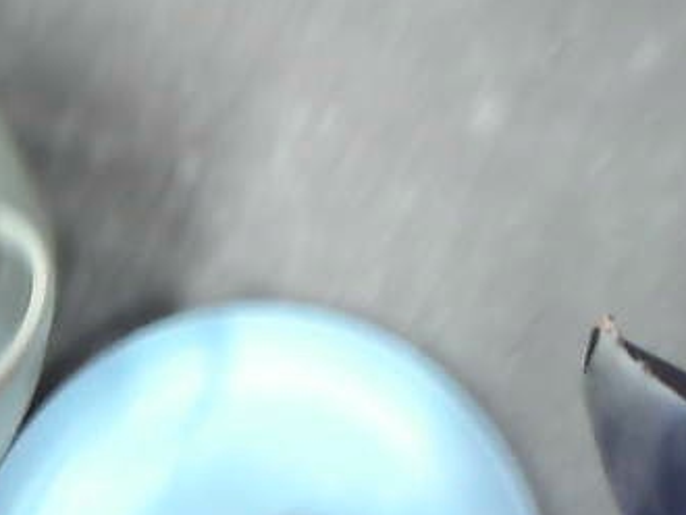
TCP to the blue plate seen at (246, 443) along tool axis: 18.5 cm
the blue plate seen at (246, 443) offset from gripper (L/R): 0.6 cm left
